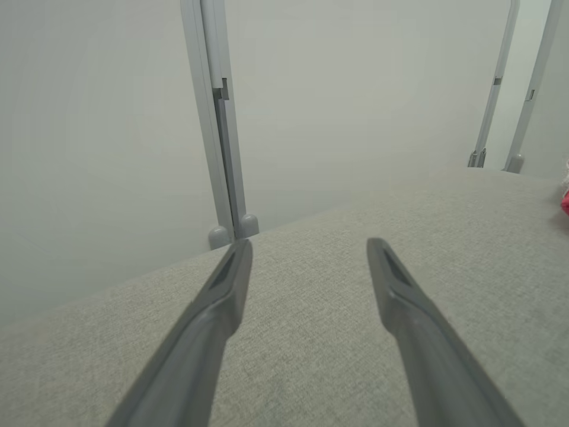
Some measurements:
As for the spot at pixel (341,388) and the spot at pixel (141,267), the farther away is the spot at pixel (141,267).
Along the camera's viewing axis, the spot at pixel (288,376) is 15 centimetres out.
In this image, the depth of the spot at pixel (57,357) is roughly 18 centimetres.
